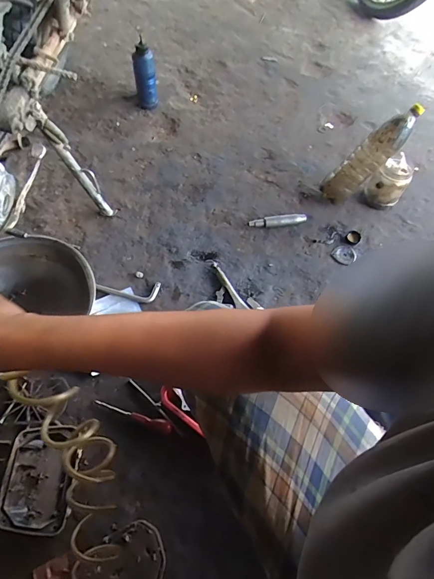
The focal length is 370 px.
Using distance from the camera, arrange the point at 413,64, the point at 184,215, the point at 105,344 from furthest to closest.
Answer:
the point at 413,64, the point at 184,215, the point at 105,344

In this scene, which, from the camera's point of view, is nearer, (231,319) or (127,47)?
(231,319)

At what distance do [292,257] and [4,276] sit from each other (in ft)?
2.498

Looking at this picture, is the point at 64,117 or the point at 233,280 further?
the point at 64,117

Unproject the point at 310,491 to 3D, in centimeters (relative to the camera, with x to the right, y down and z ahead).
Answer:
(10.5, 22.8, 41.4)

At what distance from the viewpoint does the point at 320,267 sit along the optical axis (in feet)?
3.381

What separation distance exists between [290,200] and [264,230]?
0.152 m

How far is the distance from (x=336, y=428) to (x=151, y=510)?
0.464m

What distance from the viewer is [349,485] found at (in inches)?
11.48

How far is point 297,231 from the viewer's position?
3.536ft

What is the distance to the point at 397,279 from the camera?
39.83 inches

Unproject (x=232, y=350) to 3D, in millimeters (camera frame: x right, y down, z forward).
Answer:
(16, 63, 377)

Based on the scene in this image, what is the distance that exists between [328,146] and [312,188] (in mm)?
228

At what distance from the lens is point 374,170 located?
40.85 inches

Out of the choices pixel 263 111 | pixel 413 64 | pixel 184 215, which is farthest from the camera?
pixel 413 64

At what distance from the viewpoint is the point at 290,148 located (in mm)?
1264

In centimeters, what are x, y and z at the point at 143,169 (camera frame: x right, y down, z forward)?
(-23.9, -38.9, 119.5)

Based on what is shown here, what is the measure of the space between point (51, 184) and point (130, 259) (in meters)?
0.402

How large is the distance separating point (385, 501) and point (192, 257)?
0.843 metres

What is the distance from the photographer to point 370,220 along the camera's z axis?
1.109m

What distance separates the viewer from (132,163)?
1208mm

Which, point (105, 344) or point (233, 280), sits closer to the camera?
point (105, 344)

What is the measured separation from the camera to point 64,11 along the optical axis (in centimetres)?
97.9
